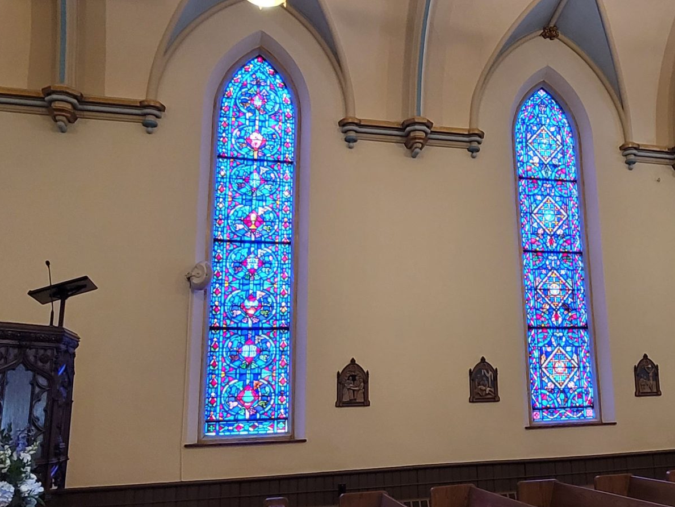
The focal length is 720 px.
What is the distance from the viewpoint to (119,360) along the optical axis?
6.82 metres

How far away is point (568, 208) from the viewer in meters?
8.45

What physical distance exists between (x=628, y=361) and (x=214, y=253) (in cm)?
474

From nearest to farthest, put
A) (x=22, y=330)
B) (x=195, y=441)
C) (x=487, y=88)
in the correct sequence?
(x=22, y=330), (x=195, y=441), (x=487, y=88)

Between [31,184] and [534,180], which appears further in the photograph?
[534,180]

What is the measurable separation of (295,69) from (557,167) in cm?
335

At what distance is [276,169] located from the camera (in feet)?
25.5

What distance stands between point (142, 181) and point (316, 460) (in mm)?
3229

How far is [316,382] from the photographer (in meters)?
7.15

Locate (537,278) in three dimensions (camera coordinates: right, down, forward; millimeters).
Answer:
(2322, 289, 8165)

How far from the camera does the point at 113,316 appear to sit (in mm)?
6897

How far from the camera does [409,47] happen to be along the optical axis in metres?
7.92

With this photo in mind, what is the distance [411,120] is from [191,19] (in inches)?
101

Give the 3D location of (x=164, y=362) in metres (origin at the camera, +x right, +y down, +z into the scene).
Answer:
(-1.62, 1.02, 6.90)

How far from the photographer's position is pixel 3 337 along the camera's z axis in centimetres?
500

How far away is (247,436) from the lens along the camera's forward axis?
23.2 feet

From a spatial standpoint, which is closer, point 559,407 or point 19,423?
point 19,423

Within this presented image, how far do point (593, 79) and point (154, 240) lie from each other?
5.62 metres

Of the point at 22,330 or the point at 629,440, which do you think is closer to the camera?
the point at 22,330

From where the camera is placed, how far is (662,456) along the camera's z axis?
25.7ft

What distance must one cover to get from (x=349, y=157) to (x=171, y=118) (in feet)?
6.18

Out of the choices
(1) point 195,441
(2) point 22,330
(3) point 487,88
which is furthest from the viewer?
(3) point 487,88

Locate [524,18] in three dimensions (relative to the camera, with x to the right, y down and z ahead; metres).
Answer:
(2.19, -2.74, 8.21)
